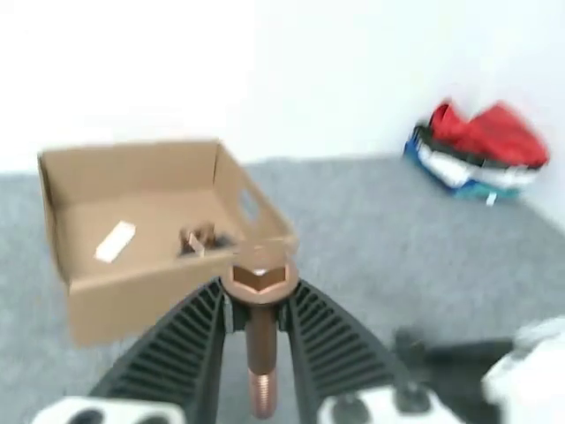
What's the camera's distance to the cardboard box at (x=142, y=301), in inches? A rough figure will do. I'd estimate 12 in.
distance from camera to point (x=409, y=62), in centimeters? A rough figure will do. Depth: 63 cm.
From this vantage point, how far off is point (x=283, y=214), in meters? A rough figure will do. That's 0.51 m.
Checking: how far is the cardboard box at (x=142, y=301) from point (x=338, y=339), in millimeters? I'd say 243 mm.
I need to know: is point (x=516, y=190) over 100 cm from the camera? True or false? false
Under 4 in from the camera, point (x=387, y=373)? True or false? true
